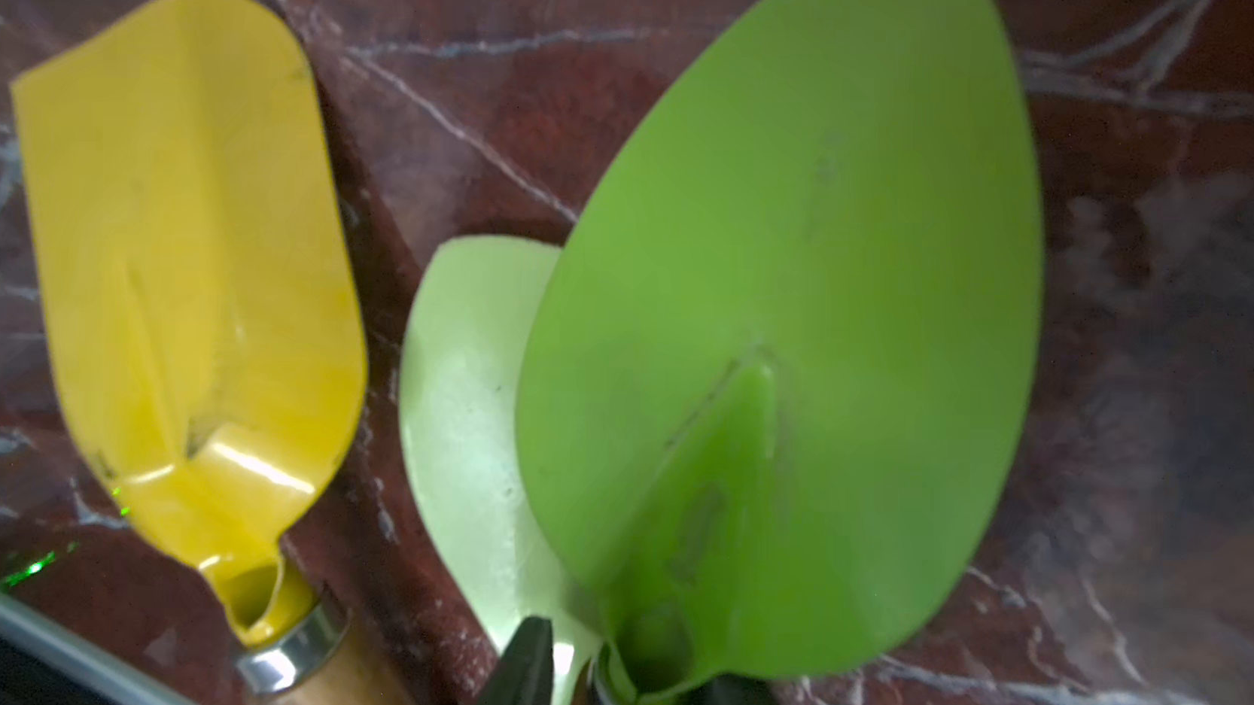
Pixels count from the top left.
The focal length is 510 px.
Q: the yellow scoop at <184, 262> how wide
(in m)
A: approx. 0.056 meters
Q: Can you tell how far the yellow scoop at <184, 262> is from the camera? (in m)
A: approx. 0.082 meters
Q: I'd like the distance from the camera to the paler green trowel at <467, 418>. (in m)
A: approx. 0.099 meters
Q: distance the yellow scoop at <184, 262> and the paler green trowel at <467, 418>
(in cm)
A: approx. 5.1 centimeters
